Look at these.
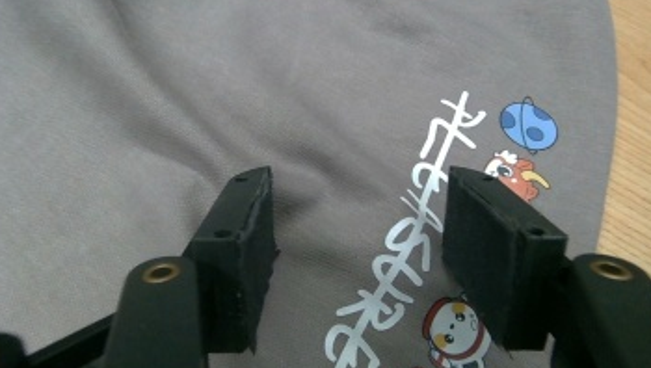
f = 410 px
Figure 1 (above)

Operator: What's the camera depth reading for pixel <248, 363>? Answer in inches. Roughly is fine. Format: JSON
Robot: {"estimate_in": 4}
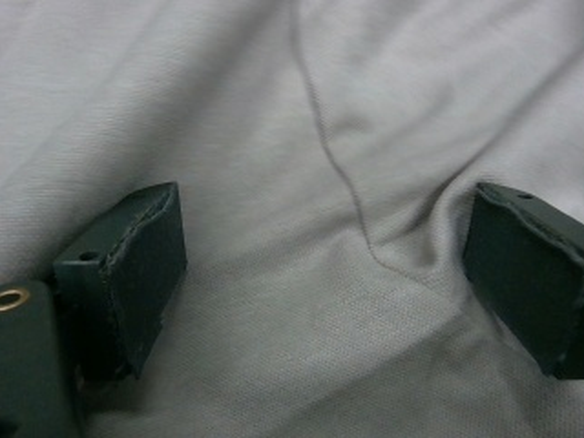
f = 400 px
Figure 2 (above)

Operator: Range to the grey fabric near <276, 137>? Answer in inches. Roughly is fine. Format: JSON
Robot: {"estimate_in": 5}
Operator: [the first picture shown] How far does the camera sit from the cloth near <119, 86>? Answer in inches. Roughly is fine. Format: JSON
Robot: {"estimate_in": 5}
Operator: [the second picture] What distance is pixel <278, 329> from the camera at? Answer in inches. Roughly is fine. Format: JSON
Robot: {"estimate_in": 4}
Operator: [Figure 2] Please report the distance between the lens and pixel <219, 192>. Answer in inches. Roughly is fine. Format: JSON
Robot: {"estimate_in": 4}
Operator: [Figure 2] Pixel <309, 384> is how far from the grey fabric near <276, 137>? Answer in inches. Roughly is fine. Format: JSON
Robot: {"estimate_in": 3}
